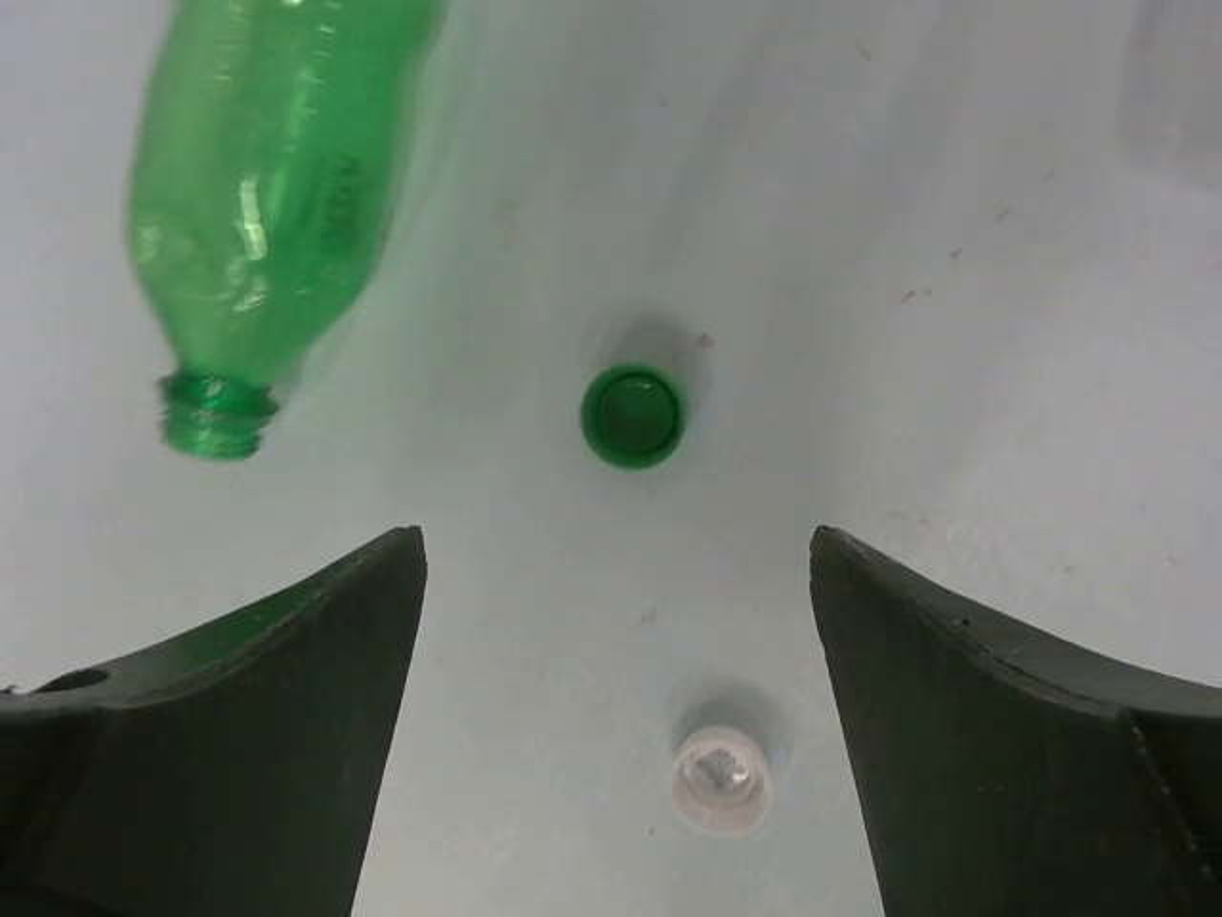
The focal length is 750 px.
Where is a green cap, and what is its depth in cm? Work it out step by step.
Pixel: (634, 411)
Edge pixels: (632, 363), (632, 469)
Apparent span = 469 - 363 = 106 px
Physical span ≈ 3.0 cm
Depth = focal length × physical span / apparent span = 750 × 3.0 / 106 = 21.2 cm
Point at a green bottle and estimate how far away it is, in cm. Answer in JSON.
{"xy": [277, 106], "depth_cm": 18.4}
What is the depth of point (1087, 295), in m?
0.199
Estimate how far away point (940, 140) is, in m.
0.201
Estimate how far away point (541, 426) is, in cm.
23.1
